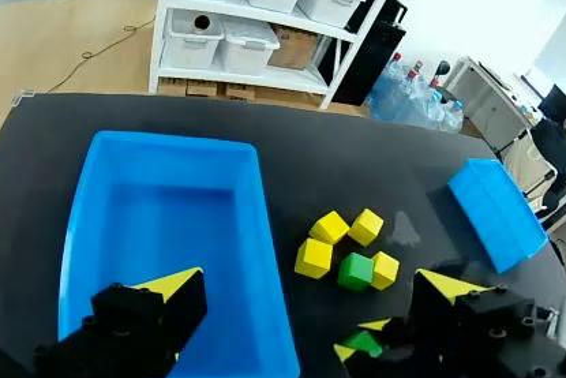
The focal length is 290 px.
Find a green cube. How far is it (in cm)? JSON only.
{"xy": [356, 268], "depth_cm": 29.7}
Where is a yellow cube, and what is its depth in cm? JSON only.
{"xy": [314, 254], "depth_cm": 29.0}
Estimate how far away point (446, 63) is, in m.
2.045
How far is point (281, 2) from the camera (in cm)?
129.0
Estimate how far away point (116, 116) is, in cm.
33.2
